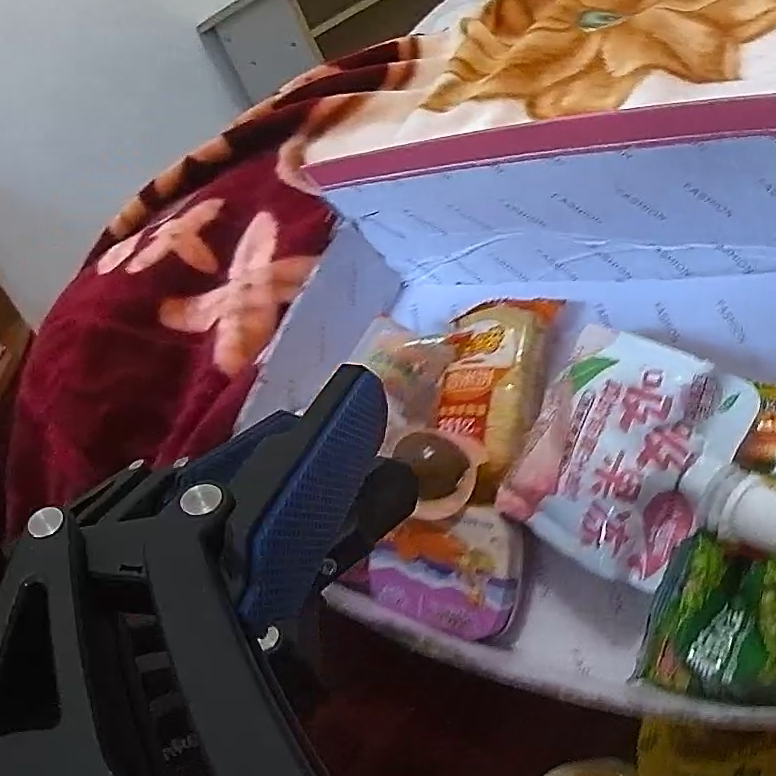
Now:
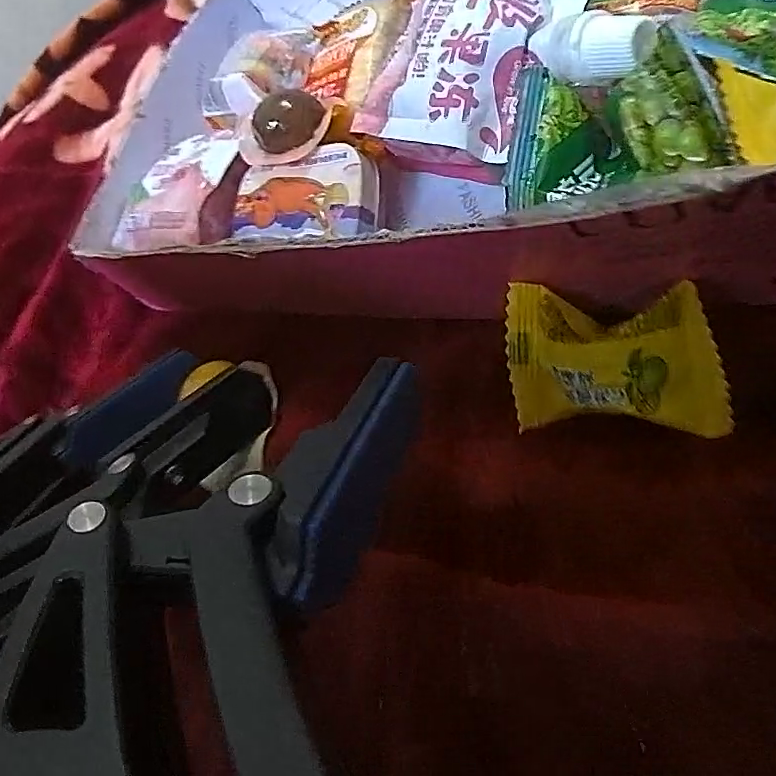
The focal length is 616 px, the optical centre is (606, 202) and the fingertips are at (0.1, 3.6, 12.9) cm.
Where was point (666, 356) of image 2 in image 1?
[762, 767]
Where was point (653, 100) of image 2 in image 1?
out of view
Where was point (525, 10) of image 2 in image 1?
[678, 448]
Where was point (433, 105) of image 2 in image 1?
[585, 532]
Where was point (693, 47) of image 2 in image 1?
out of view
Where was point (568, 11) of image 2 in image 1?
[720, 456]
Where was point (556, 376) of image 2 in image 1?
[676, 771]
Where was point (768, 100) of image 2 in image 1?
out of view
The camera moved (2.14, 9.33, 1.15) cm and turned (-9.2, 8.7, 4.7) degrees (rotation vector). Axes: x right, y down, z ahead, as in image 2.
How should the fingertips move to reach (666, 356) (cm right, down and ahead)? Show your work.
In image 1: (762, 767)
Lens distortion: too large to triangulate
Estimated depth ≈ 11.8 cm
Right of the camera = (x - centre x) * depth / focal length = (666 - 606) * 11.8 / 616 = 1.1 cm
Down from the camera = (y - centre y) * depth / focal length = (356 - 202) * 11.8 / 616 = 3.0 cm
Offset = (right, down, depth) - fingertips = (1.1, 3.0, 11.8) - (0.1, 3.6, 12.9) = (1.0, -0.6, -1.1) cm
Between the fingers? yes
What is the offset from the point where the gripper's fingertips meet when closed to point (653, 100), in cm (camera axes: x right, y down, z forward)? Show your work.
In image 1: out of view, so can't triangulate
Estimated depth ≈ 12.9 cm
Right of the camera = (x - centre x) * depth / focal length = (653 - 606) * 12.9 / 616 = 1.0 cm
Down from the camera = (y - centre y) * depth / focal length = (100 - 202) * 12.9 / 616 = -2.1 cm
Offset = (right, down, depth) - fingertips = (1.0, -2.1, 12.9) - (0.1, 3.6, 12.9) = (0.9, -5.7, 0.0) cm
Between the fingers? no
